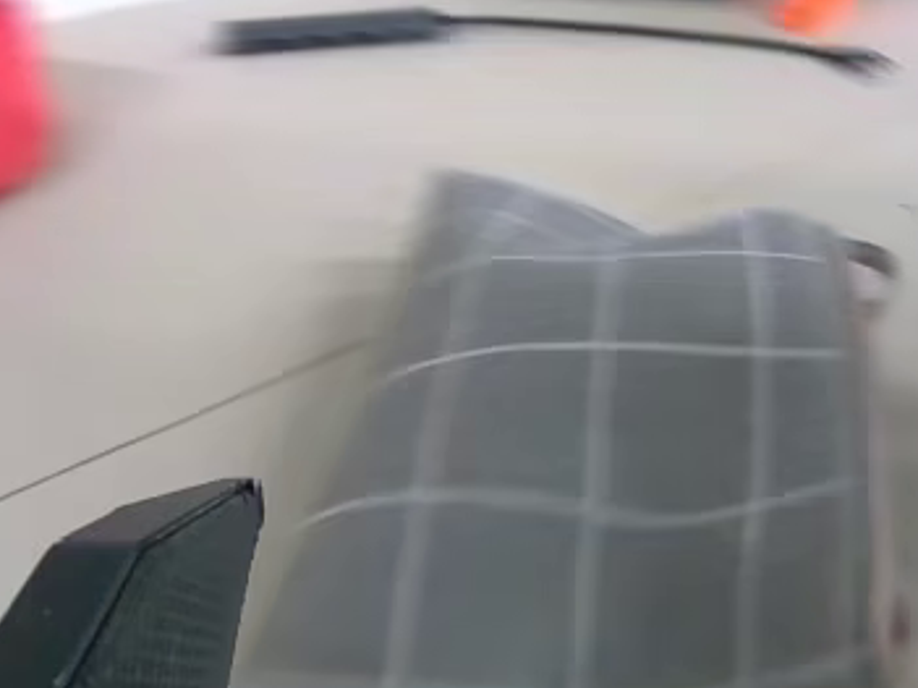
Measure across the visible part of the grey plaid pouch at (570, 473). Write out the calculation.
True size ≈ 10.8 cm
Endpoints: (347, 452), (878, 502)
Apparent size = √((878 - 347)² + (502 - 452)²) = 533 px
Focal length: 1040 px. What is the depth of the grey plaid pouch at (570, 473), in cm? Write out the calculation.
Distance = focal length · true size / apparent size = 1040 · 10.8 / 533 = 21.1 cm
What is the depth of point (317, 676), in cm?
17.8
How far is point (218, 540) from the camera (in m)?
0.09
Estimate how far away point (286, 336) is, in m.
0.30
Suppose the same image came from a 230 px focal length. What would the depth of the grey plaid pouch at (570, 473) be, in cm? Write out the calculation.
Distance = focal length · true size / apparent size = 230 · 10.8 / 533 = 4.7 cm
